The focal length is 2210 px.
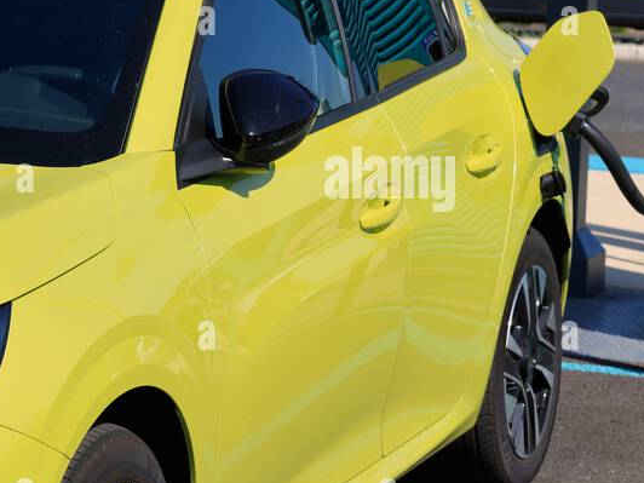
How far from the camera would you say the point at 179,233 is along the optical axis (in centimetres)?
415

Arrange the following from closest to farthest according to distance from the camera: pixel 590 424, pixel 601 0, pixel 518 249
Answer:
pixel 518 249, pixel 590 424, pixel 601 0

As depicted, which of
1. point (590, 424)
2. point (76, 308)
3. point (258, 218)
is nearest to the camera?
point (76, 308)

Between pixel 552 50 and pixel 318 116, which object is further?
pixel 552 50

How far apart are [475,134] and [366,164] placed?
79 centimetres

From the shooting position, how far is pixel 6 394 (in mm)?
3561

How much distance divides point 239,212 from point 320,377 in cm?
51

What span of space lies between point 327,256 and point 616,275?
512 cm

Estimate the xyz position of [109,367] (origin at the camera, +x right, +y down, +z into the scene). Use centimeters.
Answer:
(-36, 21, 379)

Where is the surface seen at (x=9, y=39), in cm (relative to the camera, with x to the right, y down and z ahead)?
(-64, -42, 457)

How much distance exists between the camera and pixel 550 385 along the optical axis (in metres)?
6.50

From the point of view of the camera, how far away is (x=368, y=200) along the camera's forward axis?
4.96m

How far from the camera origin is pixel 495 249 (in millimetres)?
5817

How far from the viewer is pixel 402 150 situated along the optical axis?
17.2 ft

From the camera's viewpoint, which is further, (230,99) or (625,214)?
(625,214)

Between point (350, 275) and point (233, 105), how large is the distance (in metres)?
0.61

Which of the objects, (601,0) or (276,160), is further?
(601,0)

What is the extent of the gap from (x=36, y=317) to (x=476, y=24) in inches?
112

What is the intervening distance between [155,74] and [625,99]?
11.4 m

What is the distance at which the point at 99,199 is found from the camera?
4.00m

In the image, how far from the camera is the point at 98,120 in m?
4.30

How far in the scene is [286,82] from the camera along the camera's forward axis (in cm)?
445

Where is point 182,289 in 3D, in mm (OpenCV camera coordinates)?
(-257, 89, 4076)
